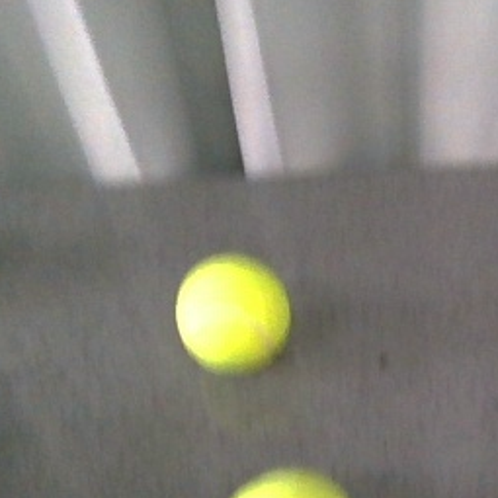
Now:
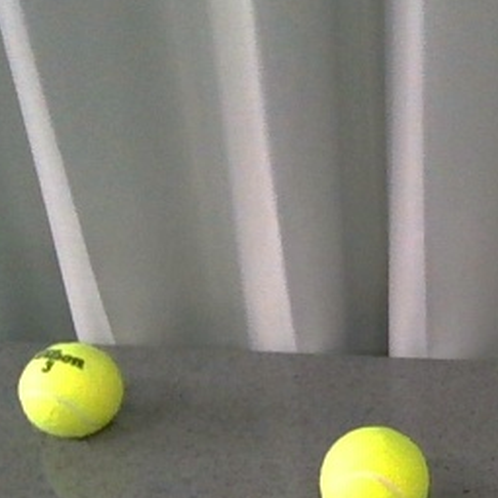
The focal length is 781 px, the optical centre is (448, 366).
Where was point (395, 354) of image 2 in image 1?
[250, 172]
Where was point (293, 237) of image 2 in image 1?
[112, 49]
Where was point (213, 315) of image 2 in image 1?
[43, 145]
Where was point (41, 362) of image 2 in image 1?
out of view
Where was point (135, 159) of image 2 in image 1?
out of view
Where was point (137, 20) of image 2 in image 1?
out of view
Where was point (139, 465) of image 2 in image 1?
out of view
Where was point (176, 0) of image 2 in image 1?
out of view
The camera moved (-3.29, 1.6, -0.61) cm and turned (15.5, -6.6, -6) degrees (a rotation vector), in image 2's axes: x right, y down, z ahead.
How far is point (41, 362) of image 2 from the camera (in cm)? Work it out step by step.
In image 1: out of view, so can't triangulate
Depth ~ 56.2 cm
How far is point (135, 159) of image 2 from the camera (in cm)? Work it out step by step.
In image 1: out of view, so can't triangulate
Depth ~ 64.1 cm
